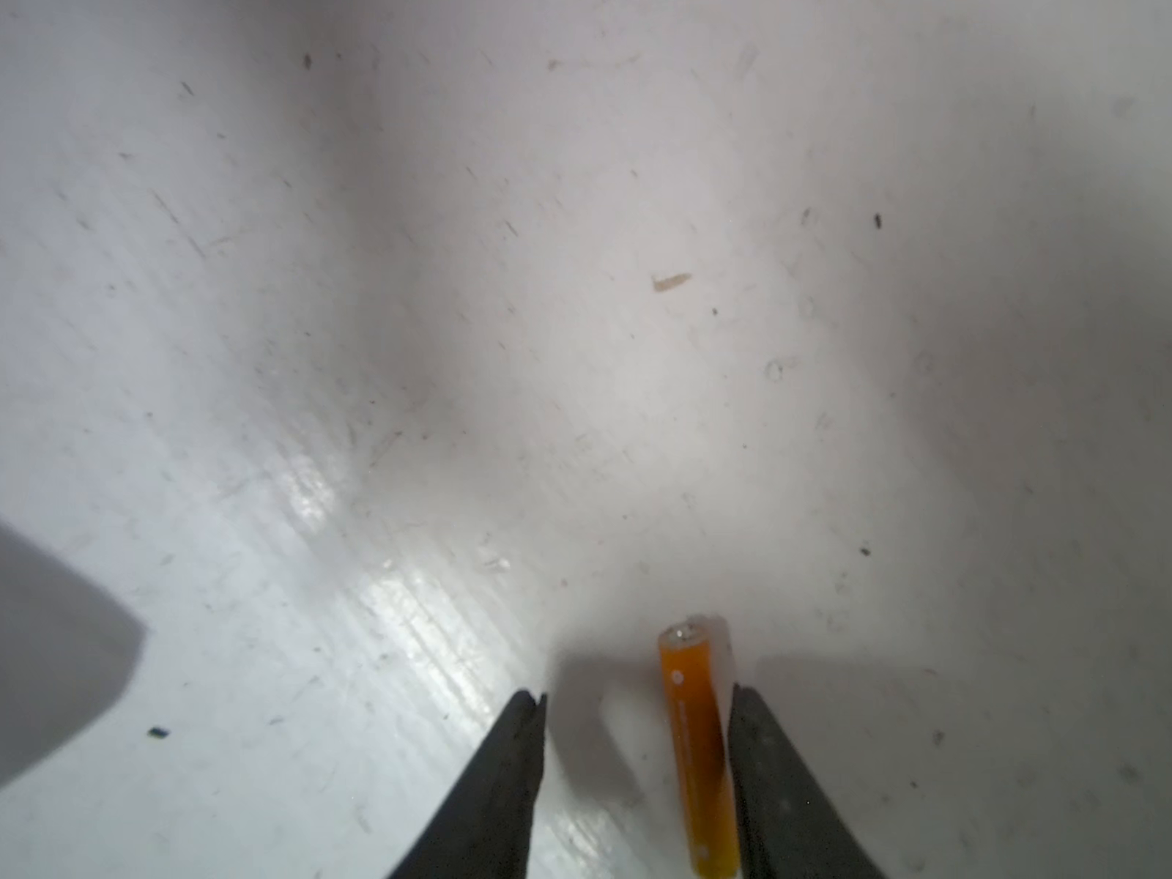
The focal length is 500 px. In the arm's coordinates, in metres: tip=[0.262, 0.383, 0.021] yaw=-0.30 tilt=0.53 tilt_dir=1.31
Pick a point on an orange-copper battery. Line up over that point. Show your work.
Orange-copper battery: at (685, 645)
Where the gripper would land: (631, 691)
Gap right in the image ≈ 0.010 m
Gap up in the image ≈ 0.011 m
Image right, in the arm's axes = (cos(yaw), sin(yaw)) = (cos(-0.30), sin(-0.30)) = (0.955, -0.296)
Image up, in the arm's axes = (-sin(yaw), cos(yaw)) = (0.296, 0.955)
Move = gap right · image right + gap up · image up = 0.010 · (0.955, -0.296) + 0.011 · (0.296, 0.955) = (0.013, 0.008) m
New position = tip + move = (0.262, 0.383) + (0.013, 0.008) = (0.275, 0.391) m
Length of the move = √(0.013² + 0.008²) = 0.015 m
Lined up already (within 0.02 m)? 0.015 < 0.02, so yes
